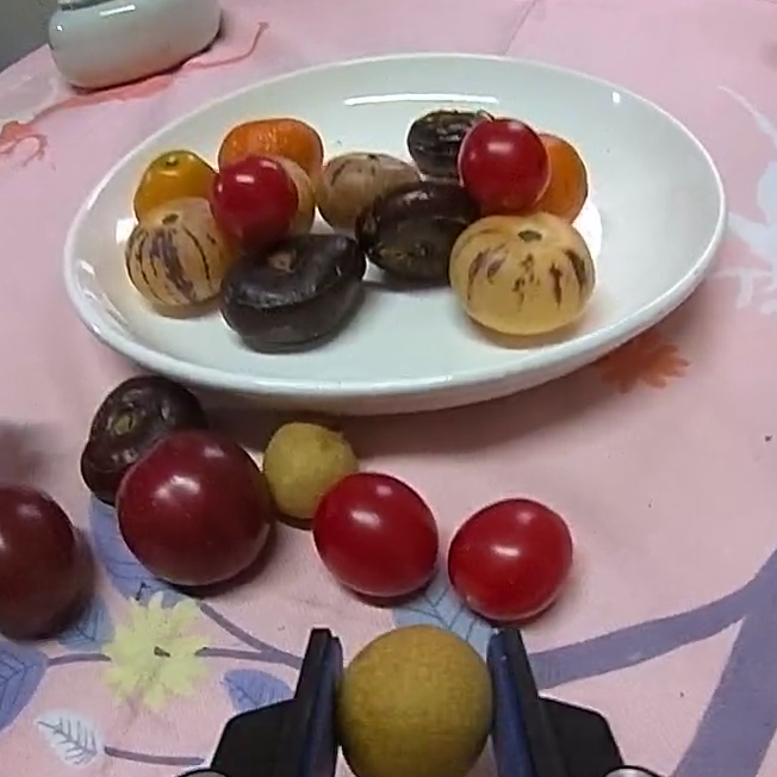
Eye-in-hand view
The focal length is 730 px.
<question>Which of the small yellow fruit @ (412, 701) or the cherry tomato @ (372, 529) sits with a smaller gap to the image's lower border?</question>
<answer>the small yellow fruit</answer>
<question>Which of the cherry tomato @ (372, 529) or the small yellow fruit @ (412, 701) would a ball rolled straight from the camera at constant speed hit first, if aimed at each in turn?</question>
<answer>the small yellow fruit</answer>
